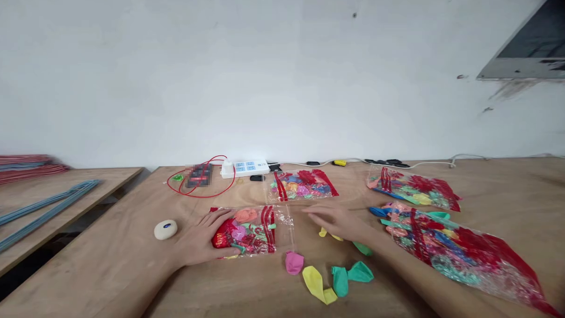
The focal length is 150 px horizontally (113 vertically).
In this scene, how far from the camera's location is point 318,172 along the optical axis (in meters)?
0.57

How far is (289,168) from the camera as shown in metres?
0.63

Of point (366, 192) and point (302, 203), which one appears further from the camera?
point (366, 192)

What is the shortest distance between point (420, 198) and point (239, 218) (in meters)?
0.56

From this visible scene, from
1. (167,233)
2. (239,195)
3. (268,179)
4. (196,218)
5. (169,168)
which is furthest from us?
(169,168)

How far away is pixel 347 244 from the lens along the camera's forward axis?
0.37 metres

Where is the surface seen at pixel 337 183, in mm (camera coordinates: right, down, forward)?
(205, 121, 577)

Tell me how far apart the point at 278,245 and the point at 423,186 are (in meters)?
0.53

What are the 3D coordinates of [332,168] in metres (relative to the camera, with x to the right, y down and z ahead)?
(0.212, 0.054, 0.662)

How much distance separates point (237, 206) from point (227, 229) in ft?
0.36

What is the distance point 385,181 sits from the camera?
540 mm

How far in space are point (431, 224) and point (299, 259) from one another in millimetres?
355

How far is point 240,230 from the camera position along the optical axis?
34.6 centimetres

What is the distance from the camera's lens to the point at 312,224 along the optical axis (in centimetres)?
40.1

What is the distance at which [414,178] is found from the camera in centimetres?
56.5

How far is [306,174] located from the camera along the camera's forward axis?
1.801 feet

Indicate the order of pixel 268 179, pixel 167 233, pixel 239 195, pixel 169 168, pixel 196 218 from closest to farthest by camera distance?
pixel 167 233 < pixel 196 218 < pixel 239 195 < pixel 268 179 < pixel 169 168

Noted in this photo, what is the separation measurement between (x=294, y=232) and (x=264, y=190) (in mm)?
180

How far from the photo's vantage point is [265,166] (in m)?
0.61

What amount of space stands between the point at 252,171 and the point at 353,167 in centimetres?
43.6

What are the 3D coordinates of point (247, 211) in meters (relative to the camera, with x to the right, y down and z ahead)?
(-0.101, 0.199, 0.419)

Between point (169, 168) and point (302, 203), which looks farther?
point (169, 168)
